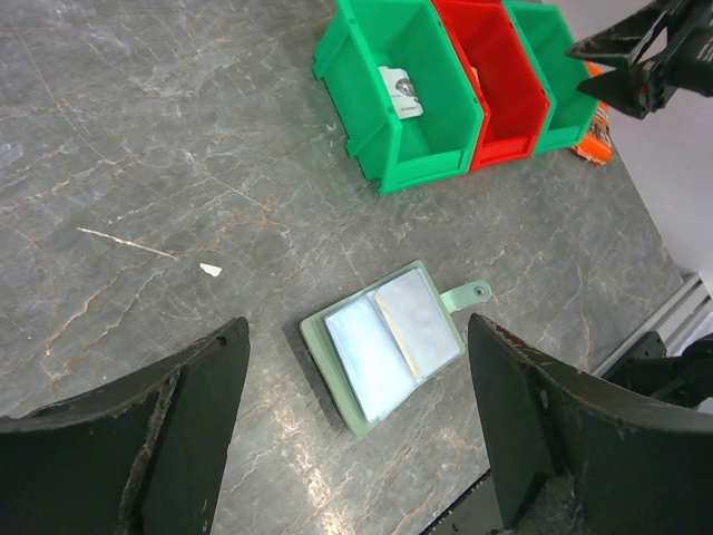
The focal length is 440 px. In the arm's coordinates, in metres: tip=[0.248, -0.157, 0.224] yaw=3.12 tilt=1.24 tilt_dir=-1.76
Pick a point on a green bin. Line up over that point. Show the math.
Green bin: at (397, 33)
Spot straight below the gripper: (230, 379)
Gap right in the image ~ 0.132 m
Gap up in the image ~ 0.366 m
Image right, in the arm's axes = (cos(yaw), sin(yaw)) = (cos(3.12), sin(3.12)) = (-1.000, 0.022)
Image up, in the arm's axes = (-sin(yaw), cos(yaw)) = (-0.022, -1.000)
Move = gap right * image right + gap up * image up = 0.132 * (-1.000, 0.022) + 0.366 * (-0.022, -1.000) = (-0.140, -0.363) m
Target = tip + move = (0.248, -0.157) + (-0.140, -0.363) = (0.108, -0.520) m
Length of the move = sqrt((-0.140)**2 + (-0.363)**2) = 0.389 m
Lined up before moving (within 0.02 m)? 0.389 >= 0.02, so no
